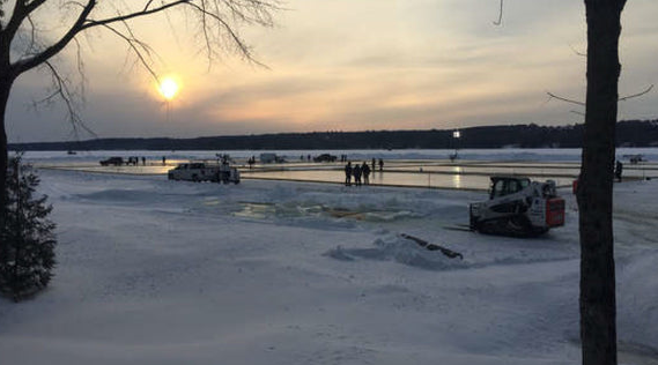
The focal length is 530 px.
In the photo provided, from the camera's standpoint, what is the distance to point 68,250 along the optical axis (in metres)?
13.7

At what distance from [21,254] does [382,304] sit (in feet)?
21.3

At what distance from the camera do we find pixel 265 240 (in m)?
15.7

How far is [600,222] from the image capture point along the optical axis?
4.38 metres

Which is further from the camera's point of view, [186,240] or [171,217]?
[171,217]

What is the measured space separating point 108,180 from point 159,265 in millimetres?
36771

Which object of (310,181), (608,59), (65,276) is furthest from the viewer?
(310,181)

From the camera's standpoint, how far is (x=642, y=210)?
2439cm

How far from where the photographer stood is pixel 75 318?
28.4 ft

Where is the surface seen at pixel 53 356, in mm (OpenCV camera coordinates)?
(-3615, 2286, 7017)

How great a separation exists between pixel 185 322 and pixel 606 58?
7024 mm

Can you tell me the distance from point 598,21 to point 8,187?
9.74m

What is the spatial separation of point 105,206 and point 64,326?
1973cm

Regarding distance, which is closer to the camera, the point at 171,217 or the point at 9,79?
the point at 9,79

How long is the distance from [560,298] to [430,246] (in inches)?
168

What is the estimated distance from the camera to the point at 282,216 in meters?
23.1

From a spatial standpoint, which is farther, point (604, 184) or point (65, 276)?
point (65, 276)

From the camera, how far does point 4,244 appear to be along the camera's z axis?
9182 mm

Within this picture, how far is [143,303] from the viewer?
9.44m

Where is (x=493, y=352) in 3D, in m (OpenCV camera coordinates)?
(2.37, 2.46, 7.67)

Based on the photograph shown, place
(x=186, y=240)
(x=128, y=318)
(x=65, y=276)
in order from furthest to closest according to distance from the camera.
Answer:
(x=186, y=240) > (x=65, y=276) > (x=128, y=318)

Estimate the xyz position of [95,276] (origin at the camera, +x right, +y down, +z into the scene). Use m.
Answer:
(-4.84, 1.95, 11.07)

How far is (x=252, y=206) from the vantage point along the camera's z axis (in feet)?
89.6
